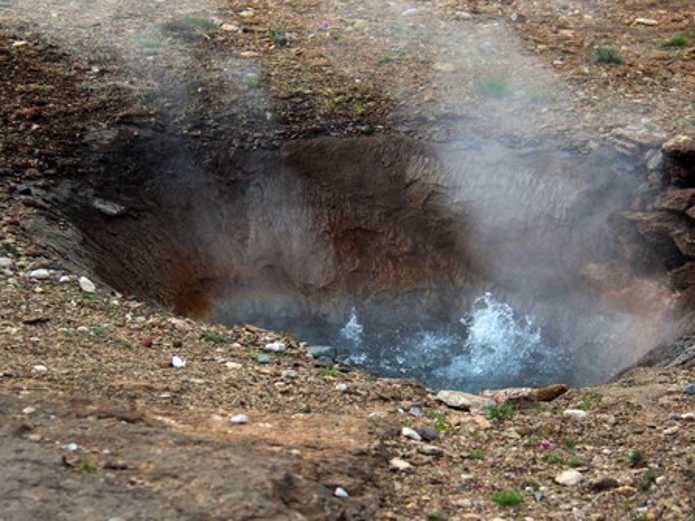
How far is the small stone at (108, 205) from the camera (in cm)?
814.8
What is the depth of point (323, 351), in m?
7.252
